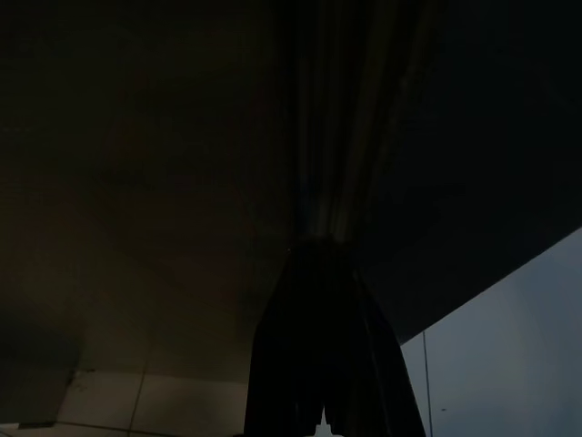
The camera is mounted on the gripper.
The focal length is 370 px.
[request] Compute the norm of the vector from the point at 326,242 to the point at 69,408. Answer in inches. Answer in JSON.
[reply] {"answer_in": 37.0}
[request] From where this photo was taken, how far away is the point at 326,242? Answer in inches. Answer in JSON.
[reply] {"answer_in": 3.5}
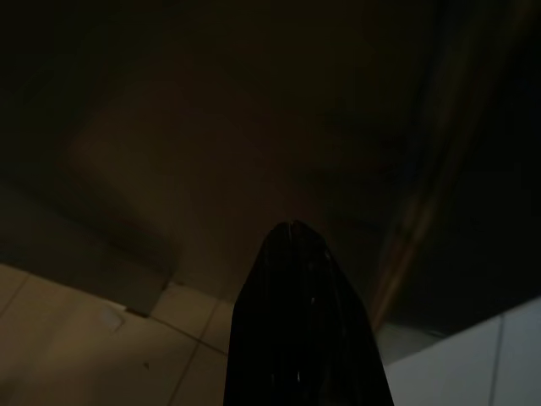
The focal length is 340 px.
[request] Compute the norm of the vector from the point at 67,384 to the point at 471,102. Answer in inches. Answer in JSON.
[reply] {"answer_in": 41.9}
[request] From where this photo was taken, how far away is the point at 96,386? Answer in inches. Answer in JSON.
[reply] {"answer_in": 32.8}
